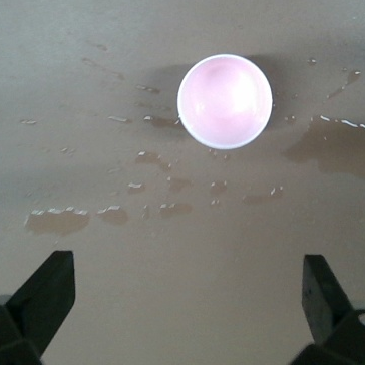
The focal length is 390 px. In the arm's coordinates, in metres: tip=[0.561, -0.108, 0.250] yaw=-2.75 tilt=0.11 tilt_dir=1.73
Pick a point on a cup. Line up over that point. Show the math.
Cup: at (224, 101)
Going straight down, the gripper lands at: (209, 142)
Offset right in the image ≈ 0.017 m
Offset up in the image ≈ 0.044 m
Image right, in the arm's axes = (cos(yaw), sin(yaw)) = (cos(-2.75), sin(-2.75)) = (-0.924, -0.382)
Image up, in the arm's axes = (-sin(yaw), cos(yaw)) = (0.382, -0.924)
Move = offset right × image right + offset up × image up = 0.017 × (-0.924, -0.382) + 0.044 × (0.382, -0.924) = (0.001, -0.047) m
Goal = tip + move = (0.561, -0.108) + (0.001, -0.047) = (0.562, -0.155) m
Distance to move = √(0.001² + (-0.047)²) = 0.047 m
Already lined up (within 0.02 m)? 0.047 ≥ 0.02, so no
